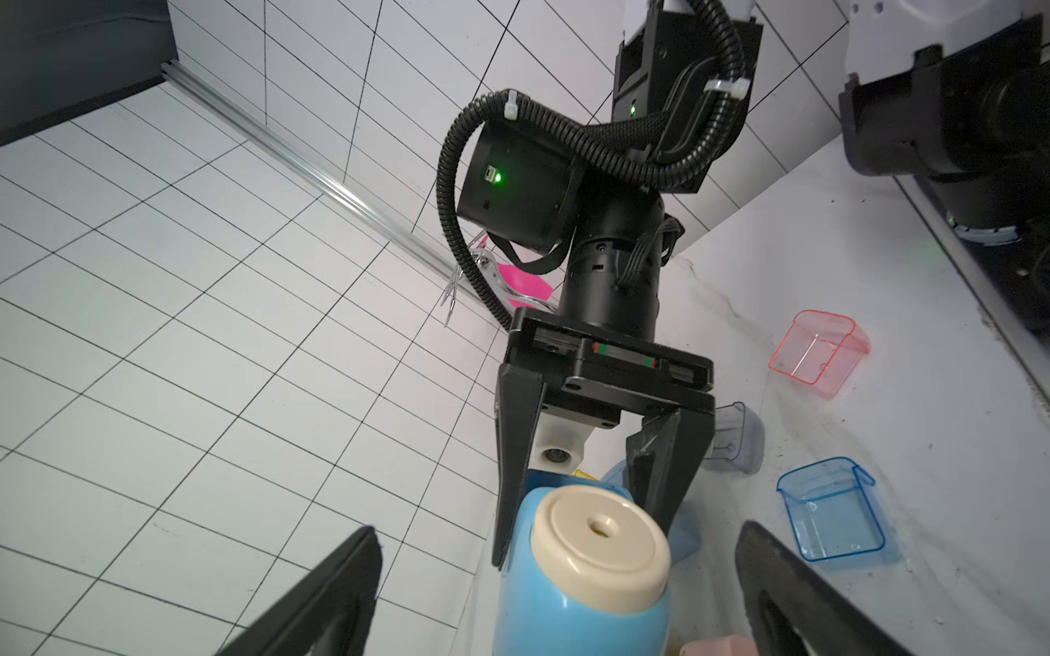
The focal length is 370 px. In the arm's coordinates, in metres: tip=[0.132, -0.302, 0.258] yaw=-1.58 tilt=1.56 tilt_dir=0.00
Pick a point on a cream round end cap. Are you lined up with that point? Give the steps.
Cream round end cap: pixel (599, 545)
Going straight down, the gripper lands at: (582, 559)
Offset right in the picture ~ 0.001 m
Offset up in the picture ~ 0.006 m
Picture right, in the arm's axes = (cos(yaw), sin(yaw)) = (cos(-1.58), sin(-1.58)) = (-0.009, -1.000)
Picture up, in the arm's axes = (-sin(yaw), cos(yaw)) = (1.000, -0.009)
Move = offset right * picture right + offset up * picture up = 0.001 * (-0.009, -1.000) + 0.006 * (1.000, -0.009) = (0.006, -0.001) m
Target = tip + move = (0.132, -0.302) + (0.006, -0.001) = (0.138, -0.303) m
Distance to move = sqrt(0.006**2 + (-0.001)**2) = 0.006 m
Lined up (within 0.02 m)? 0.006 < 0.02, so yes
